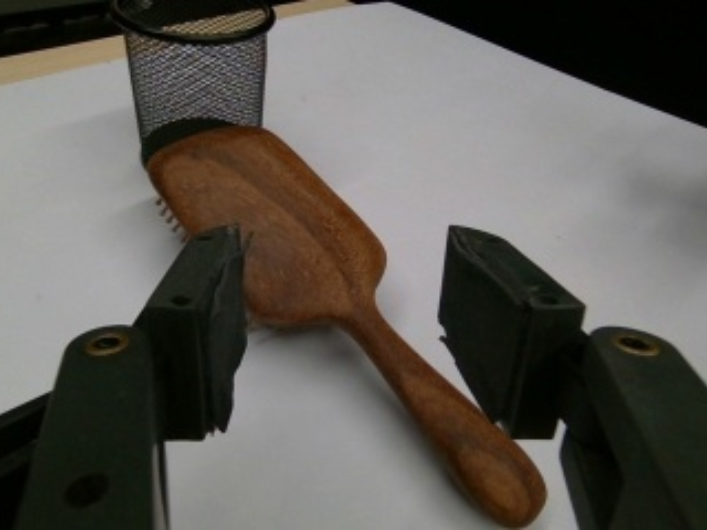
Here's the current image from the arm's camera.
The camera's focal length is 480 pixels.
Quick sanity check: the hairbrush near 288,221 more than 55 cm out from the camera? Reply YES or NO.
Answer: NO.
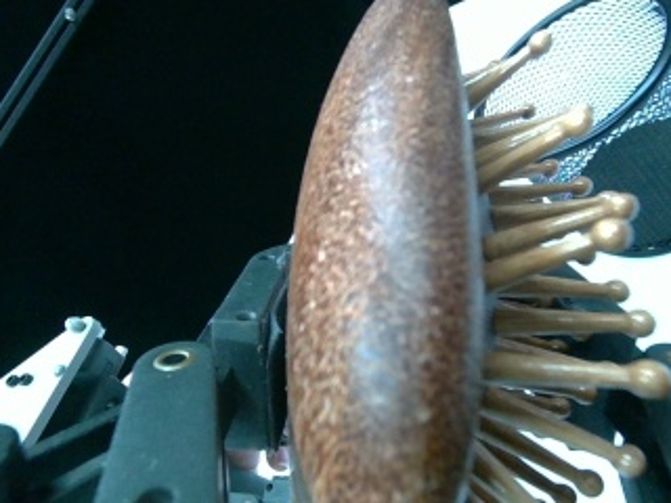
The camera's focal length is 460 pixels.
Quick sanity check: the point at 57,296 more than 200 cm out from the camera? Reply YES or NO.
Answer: NO.
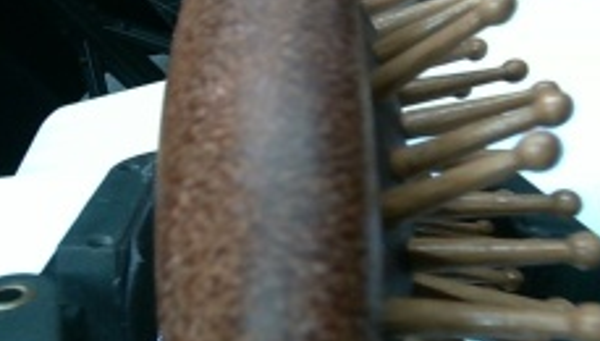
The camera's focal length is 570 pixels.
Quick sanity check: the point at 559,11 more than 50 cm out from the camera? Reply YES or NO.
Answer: NO.
